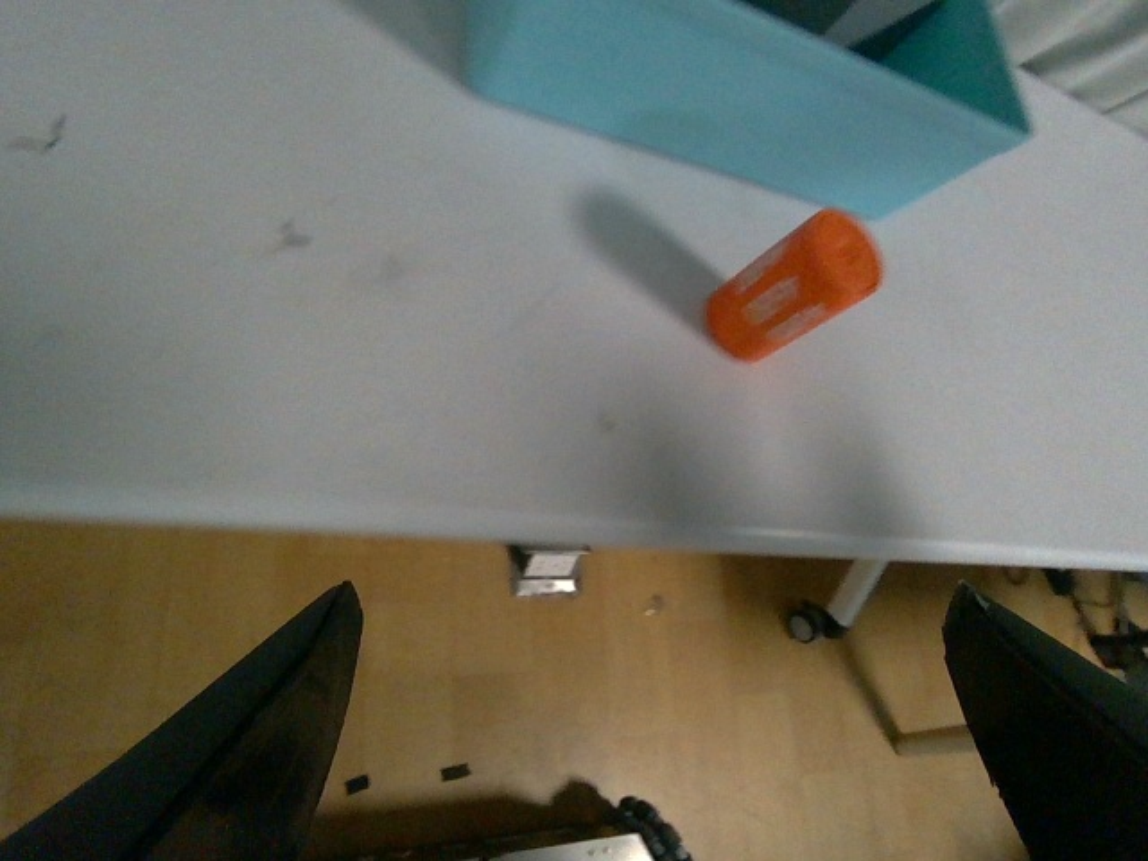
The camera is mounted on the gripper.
1. The orange cylinder, length end to end, in cm? Digits only.
8.9
2. Tell me the width of the orange cylinder in the real world. (Unit: cm) Digits only.
4.2
3. Quick one: depth of the orange cylinder, in cm? Digits only.
31.5
4. What depth would a depth sensor at the camera report for the blue box, in cm? Digits only.
34.8
